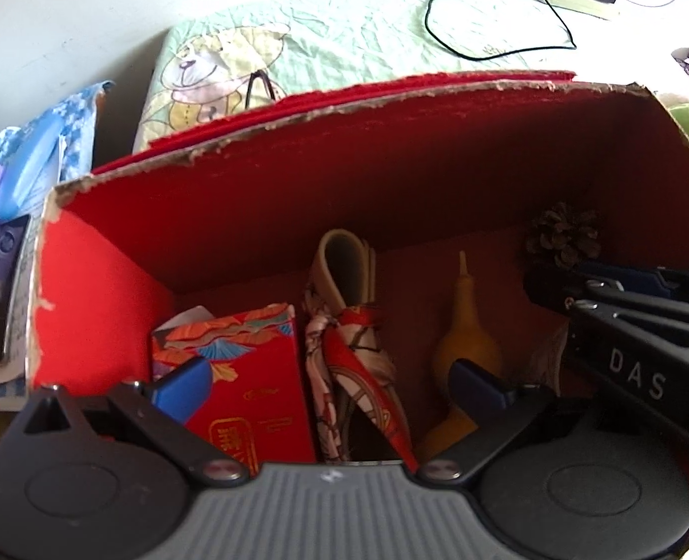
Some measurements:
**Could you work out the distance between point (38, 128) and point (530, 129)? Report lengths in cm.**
52.8 centimetres

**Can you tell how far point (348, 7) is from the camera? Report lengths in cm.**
37.4 centimetres

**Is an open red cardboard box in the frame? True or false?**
true

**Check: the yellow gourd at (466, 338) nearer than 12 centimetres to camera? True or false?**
false

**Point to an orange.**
not in view

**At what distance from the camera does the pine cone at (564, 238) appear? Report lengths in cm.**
19.8 centimetres

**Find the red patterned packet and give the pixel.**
(248, 378)

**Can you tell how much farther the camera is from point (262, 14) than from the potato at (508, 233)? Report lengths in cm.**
no potato visible

